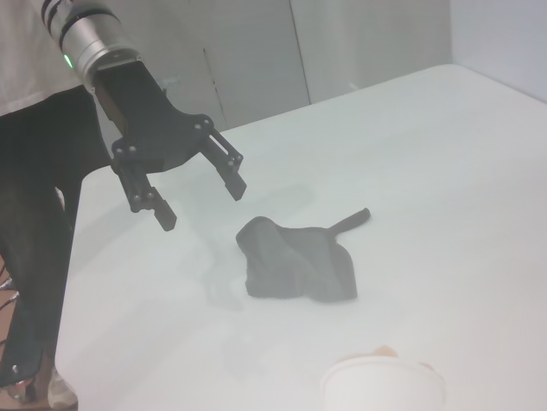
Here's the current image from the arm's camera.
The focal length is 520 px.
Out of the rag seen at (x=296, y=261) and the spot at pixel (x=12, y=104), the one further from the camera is the spot at pixel (x=12, y=104).
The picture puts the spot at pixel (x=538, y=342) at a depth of 36 cm.
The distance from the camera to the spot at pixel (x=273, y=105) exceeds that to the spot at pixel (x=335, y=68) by 30 cm.
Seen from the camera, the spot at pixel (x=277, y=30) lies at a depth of 176 cm.
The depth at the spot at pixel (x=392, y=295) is 42 cm.
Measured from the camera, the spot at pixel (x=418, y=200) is 53 cm away.
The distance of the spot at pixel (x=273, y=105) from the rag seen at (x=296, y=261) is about 150 cm.
